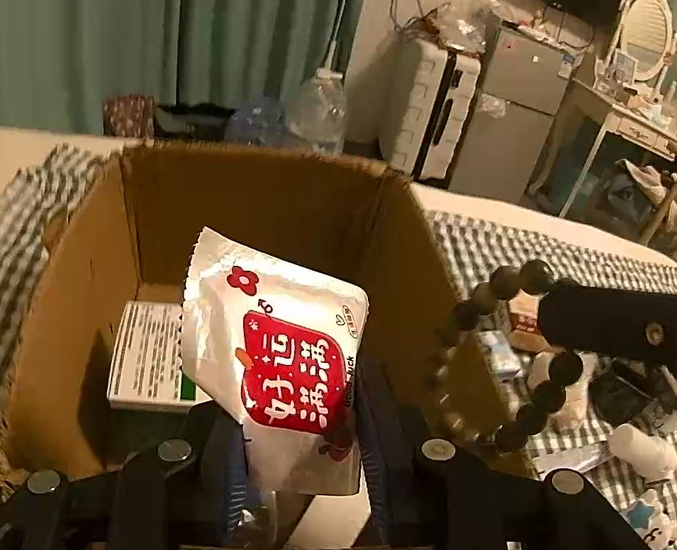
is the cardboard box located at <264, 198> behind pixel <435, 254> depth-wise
Yep.
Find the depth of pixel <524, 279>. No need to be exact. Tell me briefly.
About 5 inches from the camera.
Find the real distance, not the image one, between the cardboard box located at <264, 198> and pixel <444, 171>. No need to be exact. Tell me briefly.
I get 65 inches.
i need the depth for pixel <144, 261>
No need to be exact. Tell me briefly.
14 inches, roughly.
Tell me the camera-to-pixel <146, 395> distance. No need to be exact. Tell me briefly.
It's roughly 8 inches from the lens.
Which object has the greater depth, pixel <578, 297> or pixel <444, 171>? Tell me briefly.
That would be pixel <444, 171>.
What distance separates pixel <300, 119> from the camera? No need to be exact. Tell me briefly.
61 inches, roughly.
